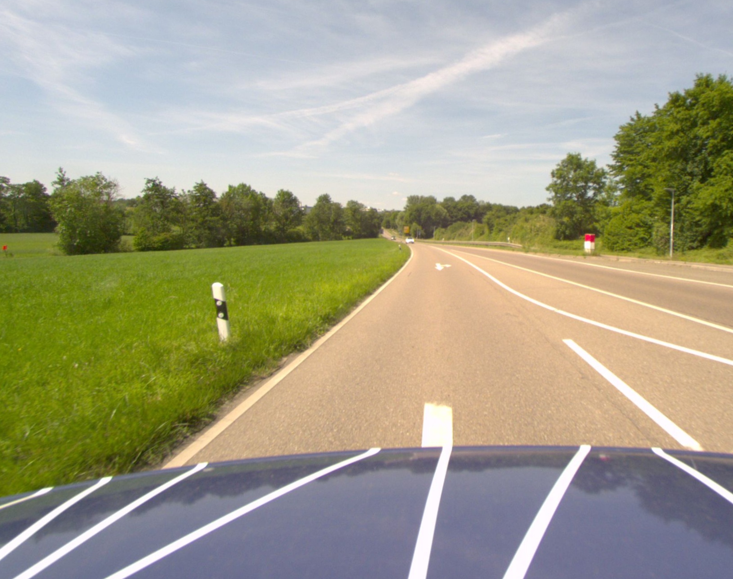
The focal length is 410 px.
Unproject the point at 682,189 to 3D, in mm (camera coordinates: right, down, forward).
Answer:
(18860, -5783, 20551)

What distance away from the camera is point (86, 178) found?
7902cm

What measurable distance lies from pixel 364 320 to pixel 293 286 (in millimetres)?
6634

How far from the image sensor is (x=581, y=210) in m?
33.1

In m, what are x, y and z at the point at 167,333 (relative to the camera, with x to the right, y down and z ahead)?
(-3.21, 0.69, 7.89)

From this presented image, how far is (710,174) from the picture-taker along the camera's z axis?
868 inches

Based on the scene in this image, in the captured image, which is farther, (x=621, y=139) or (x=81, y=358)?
(x=621, y=139)

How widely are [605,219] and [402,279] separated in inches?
891

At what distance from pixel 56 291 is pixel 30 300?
2098 millimetres

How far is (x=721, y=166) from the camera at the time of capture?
18.1 meters

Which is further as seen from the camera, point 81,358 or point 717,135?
point 717,135

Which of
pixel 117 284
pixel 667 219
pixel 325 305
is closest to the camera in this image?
pixel 325 305

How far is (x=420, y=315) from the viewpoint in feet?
28.9

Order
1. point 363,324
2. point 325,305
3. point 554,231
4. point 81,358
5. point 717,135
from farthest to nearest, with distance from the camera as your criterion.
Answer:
point 554,231 > point 717,135 > point 325,305 > point 363,324 > point 81,358

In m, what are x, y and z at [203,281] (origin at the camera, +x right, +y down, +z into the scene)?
(-5.61, -0.40, 16.46)

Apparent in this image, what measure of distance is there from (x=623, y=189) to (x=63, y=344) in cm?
3660

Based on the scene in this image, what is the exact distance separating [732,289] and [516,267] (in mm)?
9975

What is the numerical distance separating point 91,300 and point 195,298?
2.11 metres

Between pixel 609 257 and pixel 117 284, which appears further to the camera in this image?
pixel 609 257

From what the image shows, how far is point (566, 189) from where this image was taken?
120 feet

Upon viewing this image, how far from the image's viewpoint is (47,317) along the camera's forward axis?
9.57m

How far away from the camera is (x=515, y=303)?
9.50 meters

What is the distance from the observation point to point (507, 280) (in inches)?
566
